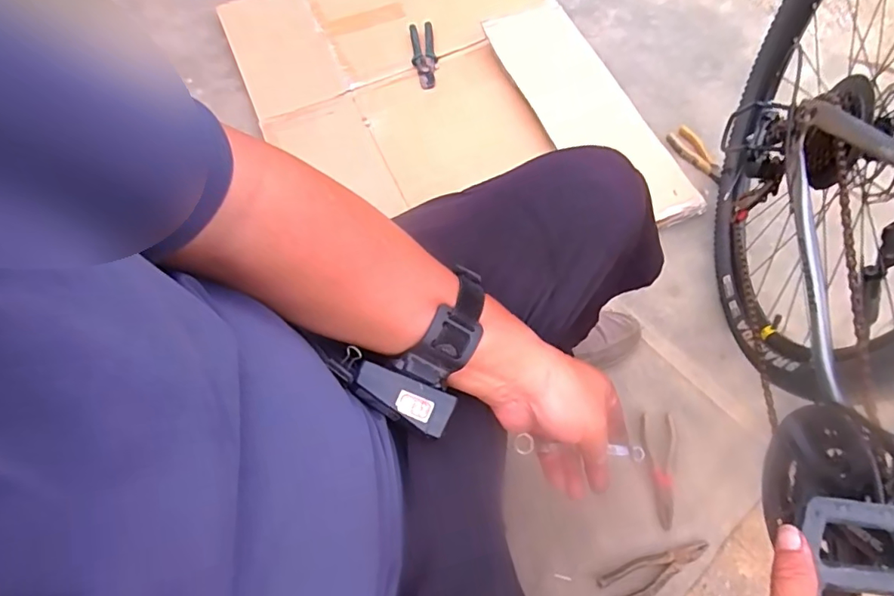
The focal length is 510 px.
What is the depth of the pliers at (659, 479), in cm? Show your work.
Edge pixels: (652, 415), (670, 529)
True size parallel to the image plane: about 17.6 cm
Apparent size = sqrt((670 - 652)^2 + (529 - 415)^2) = 115 px
Depth = focal length * true size / apparent size = 510 * 17.6 / 115 = 78.1 cm
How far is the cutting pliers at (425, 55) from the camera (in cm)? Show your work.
Edge pixels: (413, 24), (424, 89)
True size parallel to the image plane: about 14.4 cm
Apparent size = sqrt((424 - 413)^2 + (89 - 24)^2) = 66 px
Depth = focal length * true size / apparent size = 510 * 14.4 / 66 = 111.3 cm
